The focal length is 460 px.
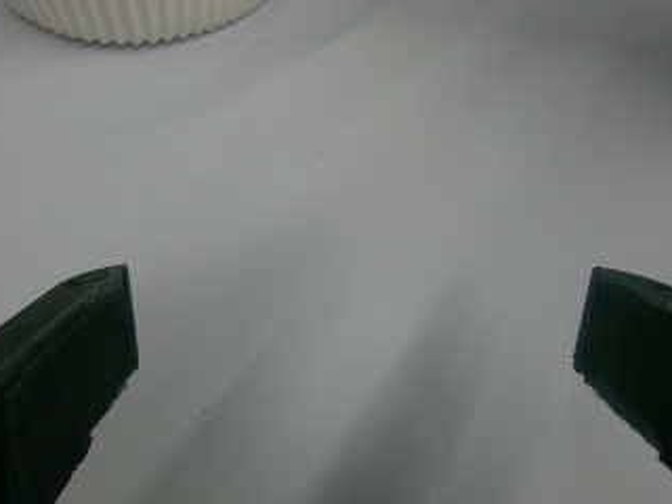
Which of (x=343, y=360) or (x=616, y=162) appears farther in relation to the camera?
(x=616, y=162)

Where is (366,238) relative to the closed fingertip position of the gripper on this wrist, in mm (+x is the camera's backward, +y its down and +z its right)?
(-54, -13, 7)

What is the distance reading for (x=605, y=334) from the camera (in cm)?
8.4

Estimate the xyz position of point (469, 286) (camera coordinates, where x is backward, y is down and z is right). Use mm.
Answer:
(-163, 12, 47)

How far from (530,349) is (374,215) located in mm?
71

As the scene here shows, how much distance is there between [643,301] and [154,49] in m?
0.22

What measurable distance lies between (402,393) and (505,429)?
32 millimetres

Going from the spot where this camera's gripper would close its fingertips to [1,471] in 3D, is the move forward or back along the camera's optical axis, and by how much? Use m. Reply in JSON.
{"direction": "back", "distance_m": 0.060}

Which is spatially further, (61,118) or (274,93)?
(274,93)

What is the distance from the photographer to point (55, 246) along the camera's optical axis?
145 mm

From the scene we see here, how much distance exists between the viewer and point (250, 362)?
0.14 m

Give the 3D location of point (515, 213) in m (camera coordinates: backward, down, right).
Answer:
(-0.187, -0.016, 0.072)

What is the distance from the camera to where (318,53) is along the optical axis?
228 millimetres

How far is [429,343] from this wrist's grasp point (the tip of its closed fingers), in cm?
4.8

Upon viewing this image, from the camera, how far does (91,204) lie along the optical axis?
157mm

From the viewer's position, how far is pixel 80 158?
0.550 feet

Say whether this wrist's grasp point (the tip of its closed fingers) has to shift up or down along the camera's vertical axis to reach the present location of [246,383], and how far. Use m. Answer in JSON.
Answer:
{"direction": "down", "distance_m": 0.030}

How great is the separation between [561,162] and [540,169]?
0.042 ft

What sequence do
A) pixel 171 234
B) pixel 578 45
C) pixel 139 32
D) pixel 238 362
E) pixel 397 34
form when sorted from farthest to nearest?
pixel 578 45 > pixel 397 34 > pixel 139 32 > pixel 171 234 > pixel 238 362

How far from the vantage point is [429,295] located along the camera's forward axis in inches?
6.23

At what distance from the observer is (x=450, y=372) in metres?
0.14

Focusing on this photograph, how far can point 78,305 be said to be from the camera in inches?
2.77

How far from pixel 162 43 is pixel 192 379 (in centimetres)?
16.6

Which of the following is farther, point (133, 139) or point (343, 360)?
point (133, 139)

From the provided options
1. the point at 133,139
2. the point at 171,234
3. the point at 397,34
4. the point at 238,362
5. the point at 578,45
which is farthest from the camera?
the point at 578,45

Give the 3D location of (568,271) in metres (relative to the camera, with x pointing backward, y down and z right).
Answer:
(-0.174, 0.007, 0.086)

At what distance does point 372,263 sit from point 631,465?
0.319 feet
